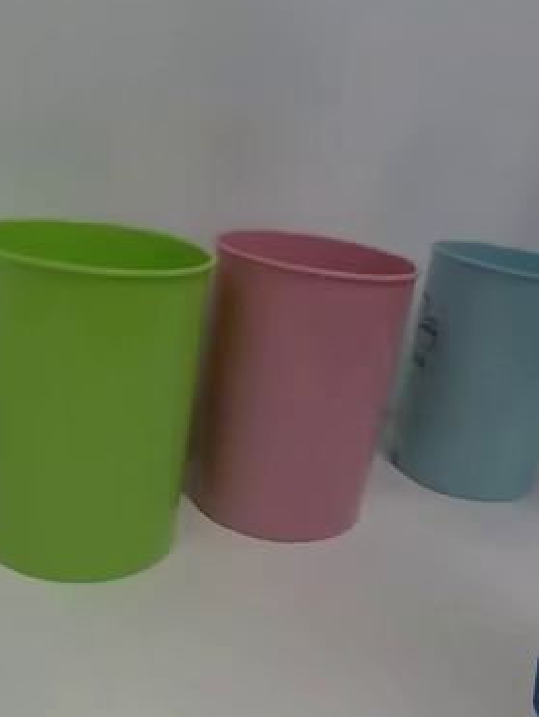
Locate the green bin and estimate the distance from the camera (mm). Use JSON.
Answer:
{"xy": [88, 401], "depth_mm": 458}

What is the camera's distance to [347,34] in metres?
0.675

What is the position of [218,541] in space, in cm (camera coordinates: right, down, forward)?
(-3.9, 14.2, 58.1)

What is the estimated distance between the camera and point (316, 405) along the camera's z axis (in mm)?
554

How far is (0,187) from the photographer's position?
0.538 m

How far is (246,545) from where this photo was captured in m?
0.581

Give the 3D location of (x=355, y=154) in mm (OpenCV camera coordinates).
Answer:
(77, -182, 723)

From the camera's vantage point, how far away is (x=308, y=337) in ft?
1.766

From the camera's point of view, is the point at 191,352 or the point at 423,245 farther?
the point at 423,245

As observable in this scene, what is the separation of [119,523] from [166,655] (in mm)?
95

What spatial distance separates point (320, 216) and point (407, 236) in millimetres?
124

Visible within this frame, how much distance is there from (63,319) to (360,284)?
0.201 meters

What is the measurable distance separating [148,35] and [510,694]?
0.506 meters

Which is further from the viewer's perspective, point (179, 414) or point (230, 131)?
point (230, 131)

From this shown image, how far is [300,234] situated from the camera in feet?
2.247

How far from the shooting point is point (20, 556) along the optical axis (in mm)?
496

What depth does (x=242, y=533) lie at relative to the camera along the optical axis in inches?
23.33

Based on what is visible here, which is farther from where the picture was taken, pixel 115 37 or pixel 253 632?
pixel 115 37
